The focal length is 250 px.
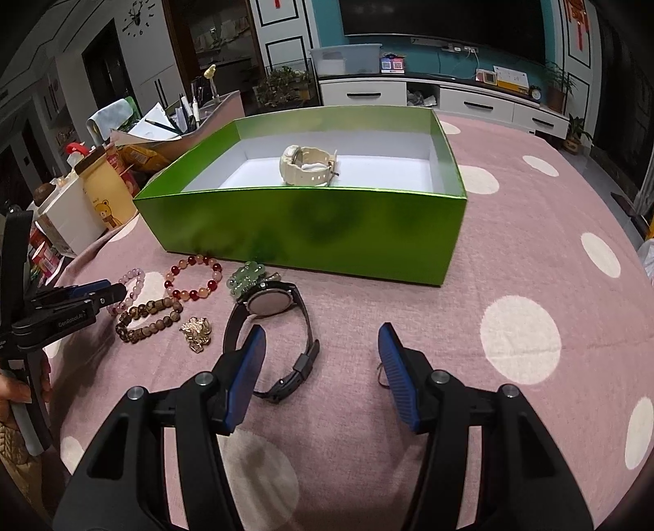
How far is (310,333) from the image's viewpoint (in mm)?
144

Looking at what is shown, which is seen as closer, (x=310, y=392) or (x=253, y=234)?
(x=310, y=392)

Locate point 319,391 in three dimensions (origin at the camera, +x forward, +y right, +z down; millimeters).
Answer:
(133, -3, 73)

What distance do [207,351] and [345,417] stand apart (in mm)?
104

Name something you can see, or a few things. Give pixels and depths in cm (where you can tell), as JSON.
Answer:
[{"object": "cream watch", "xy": [306, 166]}, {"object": "green box", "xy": [310, 233], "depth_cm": 16.1}, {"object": "black watch", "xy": [271, 327], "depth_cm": 16.6}, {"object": "table", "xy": [531, 245], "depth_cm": 17.5}]

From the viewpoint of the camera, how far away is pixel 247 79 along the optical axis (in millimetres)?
2911

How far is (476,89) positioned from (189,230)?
194.1 centimetres

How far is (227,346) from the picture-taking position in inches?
5.64

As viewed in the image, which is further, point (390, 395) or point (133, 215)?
point (133, 215)

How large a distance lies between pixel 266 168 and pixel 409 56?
1.947 metres

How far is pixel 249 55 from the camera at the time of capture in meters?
2.705

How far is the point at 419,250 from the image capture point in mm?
145

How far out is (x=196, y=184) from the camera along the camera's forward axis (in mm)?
272

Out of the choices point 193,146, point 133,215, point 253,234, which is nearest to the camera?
point 253,234

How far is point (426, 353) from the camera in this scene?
5.40 inches

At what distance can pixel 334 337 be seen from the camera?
0.155 meters

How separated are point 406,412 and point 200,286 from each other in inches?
7.42

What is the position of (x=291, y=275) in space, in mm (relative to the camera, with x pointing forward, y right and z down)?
(194, -25, 8)
